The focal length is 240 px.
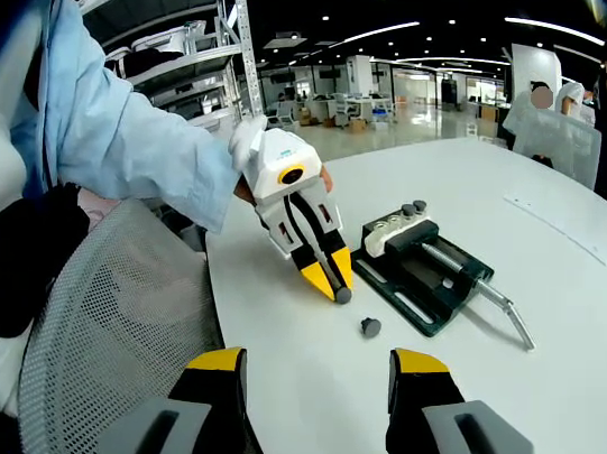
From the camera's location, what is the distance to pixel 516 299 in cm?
18.3

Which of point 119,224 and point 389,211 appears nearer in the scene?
point 119,224

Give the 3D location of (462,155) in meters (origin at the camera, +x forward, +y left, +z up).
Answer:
(0.645, -0.535, 0.250)

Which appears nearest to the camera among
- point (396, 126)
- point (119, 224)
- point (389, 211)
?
point (119, 224)

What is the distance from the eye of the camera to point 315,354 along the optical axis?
19.5cm

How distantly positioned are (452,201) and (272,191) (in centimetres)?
35.8

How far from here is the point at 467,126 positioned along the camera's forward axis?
398.5 cm

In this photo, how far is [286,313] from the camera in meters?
0.243

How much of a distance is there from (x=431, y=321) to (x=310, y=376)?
12.9 centimetres

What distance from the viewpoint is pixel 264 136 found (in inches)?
8.38

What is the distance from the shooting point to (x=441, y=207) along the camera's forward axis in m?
0.377

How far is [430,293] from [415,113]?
18.954 feet

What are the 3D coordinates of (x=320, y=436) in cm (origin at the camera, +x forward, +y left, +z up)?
(12.7, -1.0, -15.9)

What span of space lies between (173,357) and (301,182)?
0.748 feet

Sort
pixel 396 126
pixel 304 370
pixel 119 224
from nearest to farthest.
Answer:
1. pixel 304 370
2. pixel 119 224
3. pixel 396 126

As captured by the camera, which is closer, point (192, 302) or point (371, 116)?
point (192, 302)

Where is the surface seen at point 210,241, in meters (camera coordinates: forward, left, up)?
(0.393, 0.164, -0.025)

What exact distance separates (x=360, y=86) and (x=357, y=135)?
5.766ft

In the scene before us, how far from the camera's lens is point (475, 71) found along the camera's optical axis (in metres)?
3.748

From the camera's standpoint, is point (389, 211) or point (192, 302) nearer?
point (192, 302)

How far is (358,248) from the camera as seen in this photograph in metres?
0.319

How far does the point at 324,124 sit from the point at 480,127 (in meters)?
3.588

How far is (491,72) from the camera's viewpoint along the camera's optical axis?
3.391m
